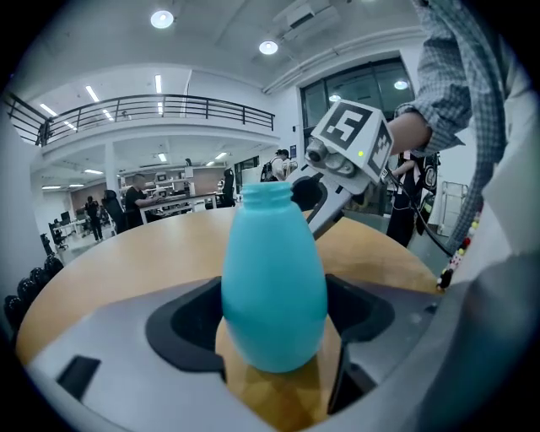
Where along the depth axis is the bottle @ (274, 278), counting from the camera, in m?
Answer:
About 0.064 m from the camera.
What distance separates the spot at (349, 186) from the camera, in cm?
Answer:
Around 13.8 cm.
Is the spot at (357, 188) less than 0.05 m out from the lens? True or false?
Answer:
False
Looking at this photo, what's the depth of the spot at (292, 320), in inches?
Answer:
The camera is 2.5 in from the spot at (292, 320).
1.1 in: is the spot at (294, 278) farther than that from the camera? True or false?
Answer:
True
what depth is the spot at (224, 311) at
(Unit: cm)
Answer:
It's roughly 7.5 cm from the lens.
